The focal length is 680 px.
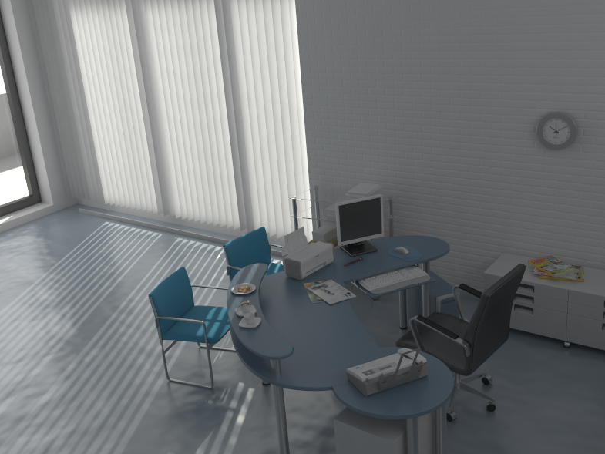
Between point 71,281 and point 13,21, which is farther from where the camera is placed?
point 13,21

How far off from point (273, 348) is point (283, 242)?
372cm

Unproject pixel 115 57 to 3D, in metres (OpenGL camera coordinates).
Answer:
(-2.16, 1.95, -7.75)

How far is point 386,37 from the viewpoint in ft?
18.4

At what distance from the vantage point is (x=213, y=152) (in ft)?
23.9

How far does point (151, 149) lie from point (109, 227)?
1.20m

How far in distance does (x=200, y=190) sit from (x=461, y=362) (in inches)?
164

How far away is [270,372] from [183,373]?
1.66 m

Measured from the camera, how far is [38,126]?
28.6 feet

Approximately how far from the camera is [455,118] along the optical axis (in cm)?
550

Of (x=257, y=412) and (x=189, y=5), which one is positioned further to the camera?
(x=189, y=5)

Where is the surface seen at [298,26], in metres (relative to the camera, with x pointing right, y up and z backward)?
(-0.04, 1.79, -6.07)

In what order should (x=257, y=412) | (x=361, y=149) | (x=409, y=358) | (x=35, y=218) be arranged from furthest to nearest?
1. (x=35, y=218)
2. (x=361, y=149)
3. (x=257, y=412)
4. (x=409, y=358)

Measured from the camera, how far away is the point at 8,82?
28.0 ft

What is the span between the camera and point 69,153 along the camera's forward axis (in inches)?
348

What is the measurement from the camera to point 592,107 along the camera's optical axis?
489 centimetres

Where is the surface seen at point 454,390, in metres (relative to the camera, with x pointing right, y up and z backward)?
(0.99, -1.06, -4.53)

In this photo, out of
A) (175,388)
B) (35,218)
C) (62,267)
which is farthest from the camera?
(35,218)

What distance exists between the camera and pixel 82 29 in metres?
7.91

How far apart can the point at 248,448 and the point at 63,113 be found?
19.4 ft

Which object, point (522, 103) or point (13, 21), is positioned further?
point (13, 21)

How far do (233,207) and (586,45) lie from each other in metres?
3.91

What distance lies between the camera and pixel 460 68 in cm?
534
